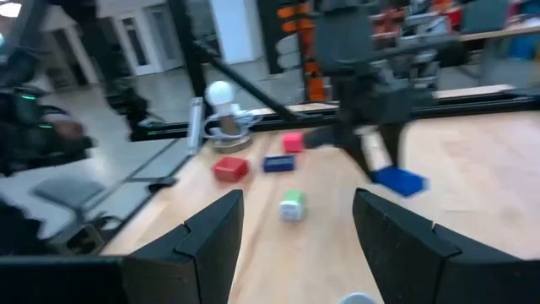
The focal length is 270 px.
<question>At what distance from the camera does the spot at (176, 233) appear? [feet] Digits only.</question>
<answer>0.2</answer>
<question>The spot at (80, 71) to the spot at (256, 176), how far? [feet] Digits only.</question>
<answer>18.6</answer>
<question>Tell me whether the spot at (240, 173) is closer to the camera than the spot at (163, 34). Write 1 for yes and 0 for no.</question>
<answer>1</answer>
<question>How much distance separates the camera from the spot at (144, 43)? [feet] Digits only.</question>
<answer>17.1</answer>
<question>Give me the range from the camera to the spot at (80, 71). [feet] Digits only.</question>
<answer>15.8</answer>
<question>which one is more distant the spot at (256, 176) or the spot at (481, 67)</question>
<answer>spot at (481, 67)</answer>
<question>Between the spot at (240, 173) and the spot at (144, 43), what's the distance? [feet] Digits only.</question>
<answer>18.7</answer>
